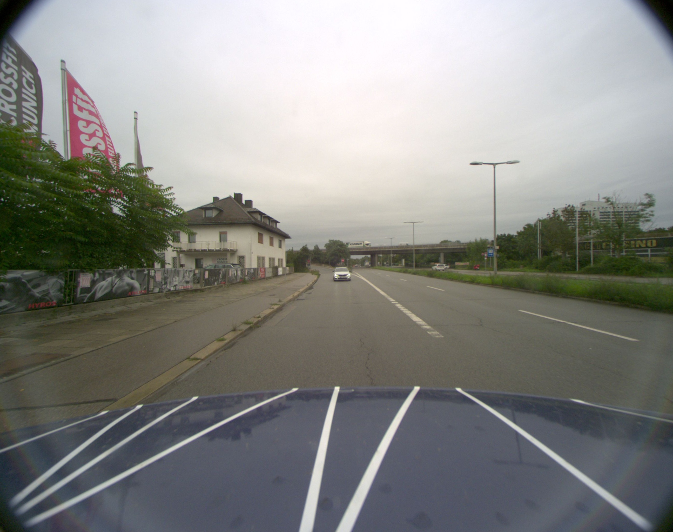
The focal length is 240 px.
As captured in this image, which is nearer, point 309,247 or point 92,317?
point 92,317

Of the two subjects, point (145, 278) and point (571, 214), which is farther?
point (571, 214)

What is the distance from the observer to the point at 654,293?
6508 mm

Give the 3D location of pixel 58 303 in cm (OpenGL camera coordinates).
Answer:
(-730, -91, -617)

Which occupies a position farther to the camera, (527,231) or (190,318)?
(527,231)

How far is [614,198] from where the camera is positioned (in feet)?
81.2

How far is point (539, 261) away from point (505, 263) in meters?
7.56

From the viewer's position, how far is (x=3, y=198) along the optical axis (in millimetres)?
4801

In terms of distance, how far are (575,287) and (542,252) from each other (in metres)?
42.0

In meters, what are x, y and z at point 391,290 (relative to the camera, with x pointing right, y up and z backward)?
(3.12, -1.27, -13.80)

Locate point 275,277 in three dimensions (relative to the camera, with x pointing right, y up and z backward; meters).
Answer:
(-7.17, -1.06, -27.20)

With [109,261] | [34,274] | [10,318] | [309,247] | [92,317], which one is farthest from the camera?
[309,247]

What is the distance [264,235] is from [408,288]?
23443 mm

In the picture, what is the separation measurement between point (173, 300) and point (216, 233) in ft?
68.3

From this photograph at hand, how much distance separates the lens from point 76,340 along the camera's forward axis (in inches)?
195

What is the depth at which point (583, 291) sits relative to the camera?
870cm

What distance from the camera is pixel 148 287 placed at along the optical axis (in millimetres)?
8985

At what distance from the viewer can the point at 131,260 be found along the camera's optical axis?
27.6 ft

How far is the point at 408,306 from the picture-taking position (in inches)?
340

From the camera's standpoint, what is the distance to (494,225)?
53.5ft

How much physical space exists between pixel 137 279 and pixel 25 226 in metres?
3.40

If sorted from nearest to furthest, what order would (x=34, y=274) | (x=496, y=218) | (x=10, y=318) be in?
(x=10, y=318)
(x=34, y=274)
(x=496, y=218)

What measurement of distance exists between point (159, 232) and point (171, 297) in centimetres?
299
